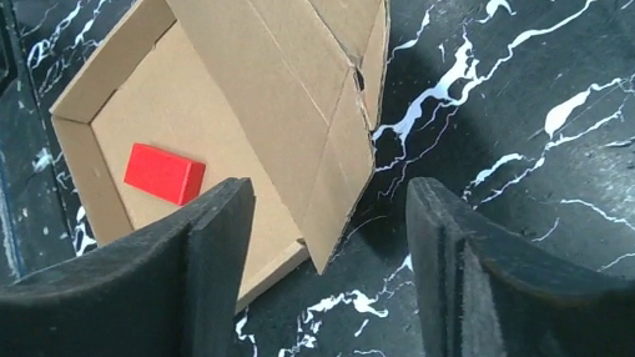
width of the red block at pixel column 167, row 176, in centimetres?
3.1 cm.
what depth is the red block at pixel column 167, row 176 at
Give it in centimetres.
32.6 cm.
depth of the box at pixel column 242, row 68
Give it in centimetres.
23.5 cm.
